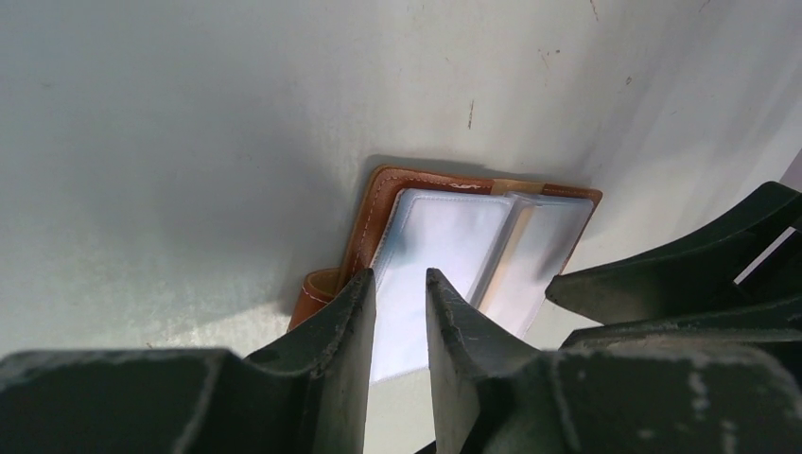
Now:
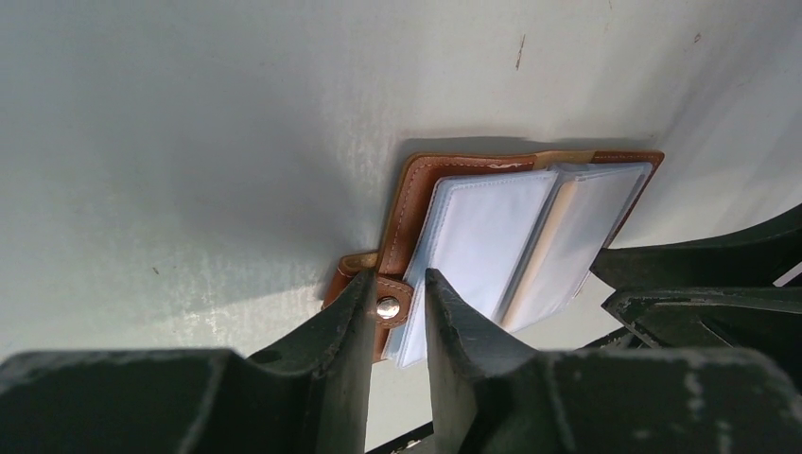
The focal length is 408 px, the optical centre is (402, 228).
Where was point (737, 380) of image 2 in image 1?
on the gripper
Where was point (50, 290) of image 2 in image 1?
hidden
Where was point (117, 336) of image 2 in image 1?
hidden
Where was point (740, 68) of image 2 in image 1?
[670, 100]
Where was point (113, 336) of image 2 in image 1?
hidden
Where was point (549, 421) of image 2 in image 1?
on the gripper
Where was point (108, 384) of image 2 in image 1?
on the gripper
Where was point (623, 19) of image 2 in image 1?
[560, 75]
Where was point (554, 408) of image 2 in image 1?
on the gripper
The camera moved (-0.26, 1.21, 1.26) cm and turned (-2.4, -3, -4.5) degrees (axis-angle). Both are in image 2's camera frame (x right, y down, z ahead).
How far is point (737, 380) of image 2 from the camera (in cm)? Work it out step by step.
Match in image 1: it moves with the camera, so can't triangulate
Estimated depth ≈ 3.2 cm
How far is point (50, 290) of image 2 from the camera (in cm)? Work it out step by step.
Match in image 1: hidden, so can't triangulate
Estimated depth ≈ 9.9 cm
